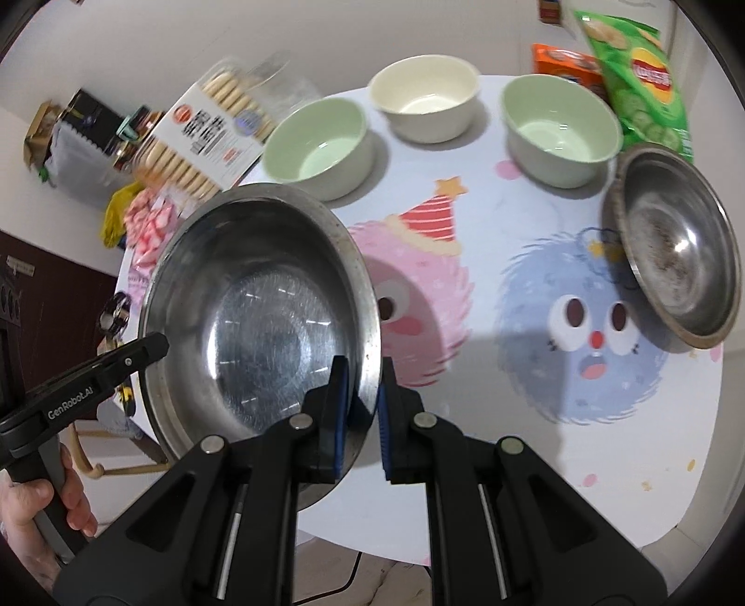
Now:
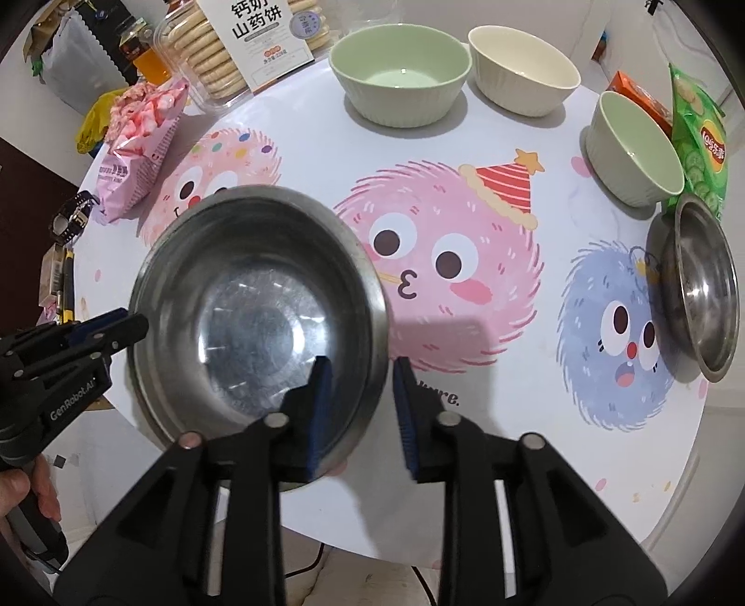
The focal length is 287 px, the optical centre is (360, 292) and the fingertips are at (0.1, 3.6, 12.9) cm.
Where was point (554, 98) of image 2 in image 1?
[463, 113]
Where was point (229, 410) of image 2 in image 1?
[241, 428]
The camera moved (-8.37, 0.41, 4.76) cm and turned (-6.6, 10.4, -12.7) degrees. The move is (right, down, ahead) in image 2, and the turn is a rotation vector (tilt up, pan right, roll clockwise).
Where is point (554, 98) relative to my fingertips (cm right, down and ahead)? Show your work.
In image 1: (463, 113)
Lens distortion: too large to triangulate
Depth ≈ 16.1 cm
Right of the camera ≈ 16.7 cm
Down from the camera ≈ -16.8 cm
From the fingertips = (right, down, depth) − fingertips = (16.7, -16.8, 16.1) − (0.1, 3.6, 12.9) = (16.6, -20.4, 3.2) cm
Between the fingers? no
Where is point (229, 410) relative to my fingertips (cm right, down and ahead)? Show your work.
In image 1: (241, 428)
Lens distortion: too large to triangulate
Depth ≈ 17.5 cm
Right of the camera ≈ -9.2 cm
Down from the camera ≈ 8.4 cm
From the fingertips = (right, down, depth) − fingertips = (-9.2, 8.4, 17.5) − (0.1, 3.6, 12.9) = (-9.3, 4.8, 4.6) cm
Between the fingers? no
